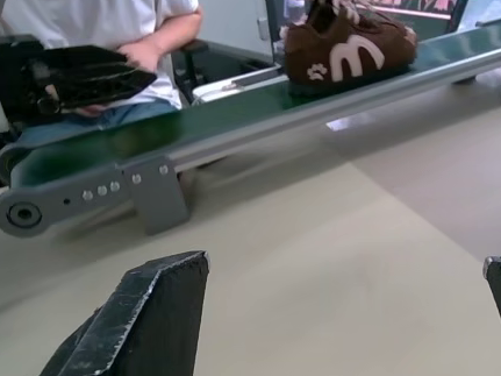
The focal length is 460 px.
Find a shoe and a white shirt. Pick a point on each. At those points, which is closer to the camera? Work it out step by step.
Shoe: pixel (349, 45), depth ≈ 43.8 cm
White shirt: pixel (106, 5), depth ≈ 91.4 cm
Depths: 43.8 < 91.4
Closer to the camera: shoe
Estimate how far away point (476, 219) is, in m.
0.375
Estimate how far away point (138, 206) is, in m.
0.377
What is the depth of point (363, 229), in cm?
37.9
